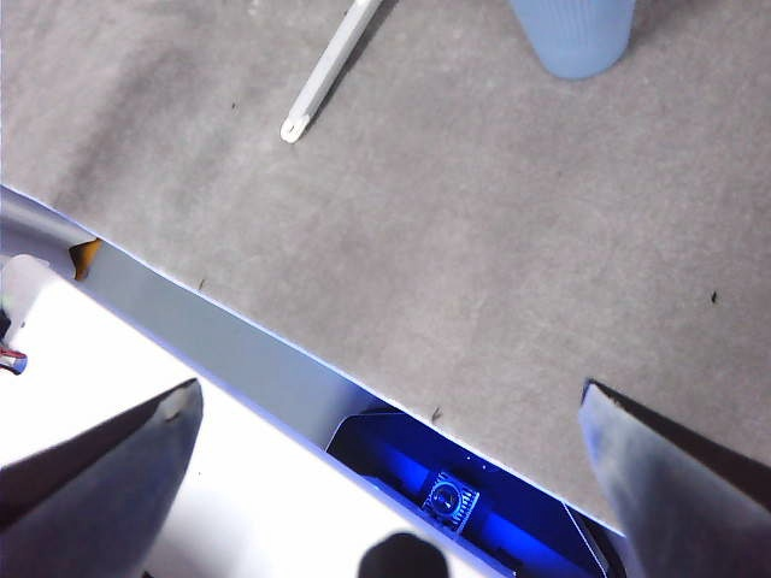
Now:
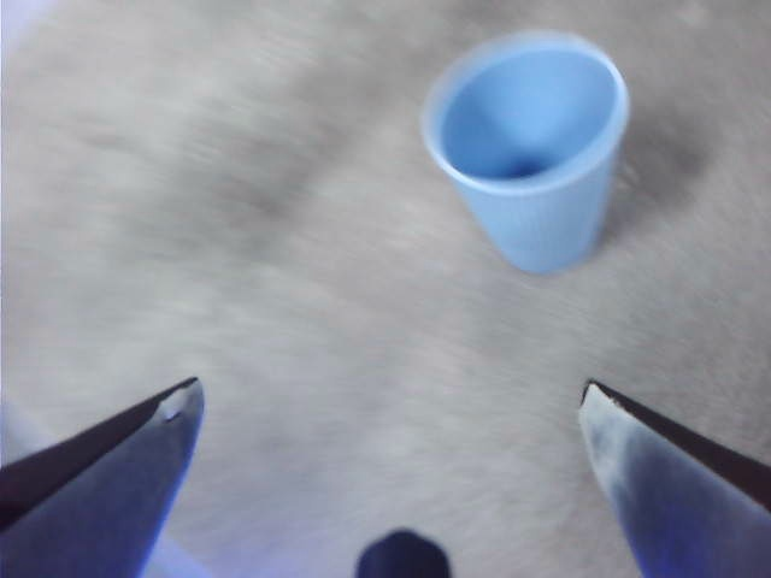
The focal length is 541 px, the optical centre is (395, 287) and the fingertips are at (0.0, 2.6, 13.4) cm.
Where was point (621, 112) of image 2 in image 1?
out of view
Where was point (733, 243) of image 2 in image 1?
[757, 33]
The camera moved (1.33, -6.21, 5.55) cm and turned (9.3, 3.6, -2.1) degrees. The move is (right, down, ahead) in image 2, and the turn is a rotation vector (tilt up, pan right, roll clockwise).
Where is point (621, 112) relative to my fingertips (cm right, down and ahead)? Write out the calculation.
In image 1: out of view, so can't triangulate
Depth by eye ≈ 21.6 cm
Right of the camera ≈ 8.9 cm
Down from the camera ≈ -6.9 cm
From the fingertips = (right, down, depth) - fingertips = (8.9, -6.9, 21.6) - (0.0, 2.6, 13.4) = (8.9, -9.5, 8.2) cm
Would the fingertips close on that exact spot? no
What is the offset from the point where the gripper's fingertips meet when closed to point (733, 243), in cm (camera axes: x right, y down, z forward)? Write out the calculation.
In image 1: (757, 33)
Lens distortion: small
Without the rotation = (757, 33) rotated by (-9.3, -3.6, 2.1) degrees = (698, 152)
Disparity in y = 152 - 243 = -91 px
Pixels from centre = 152 - 287 = -135 px
Depth = (focal length × move down - pixels from centre × move ahead) / disparity = (541 × (-6.21) - (-135) × 5.55) / (-91) = (-3359.61 - (-749.25)) / (-91) = -2610.36 / (-91) = 28.7 cm
Right of the camera = (x - centre x) × depth / focal length = (733 - 395) × 28.7 / 541 = 17.9 cm
Down from the camera = (y - centre y) × depth / focal length = (243 - 287) × 28.7 / 541 = -2.3 cm
From the fingertips = (right, down, depth) - fingertips = (17.9, -2.3, 28.7) - (0.0, 2.6, 13.4) = (17.9, -4.9, 15.3) cm
Would the fingertips close on that exact spot? no
